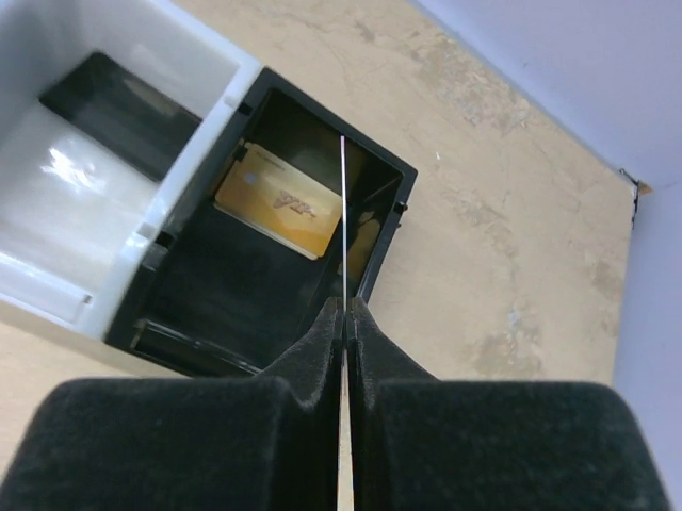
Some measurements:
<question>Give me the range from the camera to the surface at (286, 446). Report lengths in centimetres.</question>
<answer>I'd say 3.8 cm.</answer>
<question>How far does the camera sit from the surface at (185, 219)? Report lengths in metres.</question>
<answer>Estimated at 0.211 m.</answer>
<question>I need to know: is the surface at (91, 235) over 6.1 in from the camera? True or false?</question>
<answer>true</answer>
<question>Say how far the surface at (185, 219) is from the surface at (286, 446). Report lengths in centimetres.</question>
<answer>19.3 cm</answer>
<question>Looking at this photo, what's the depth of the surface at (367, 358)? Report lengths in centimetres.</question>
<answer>Around 8.9 cm.</answer>
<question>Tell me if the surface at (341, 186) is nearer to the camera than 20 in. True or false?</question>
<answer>true</answer>
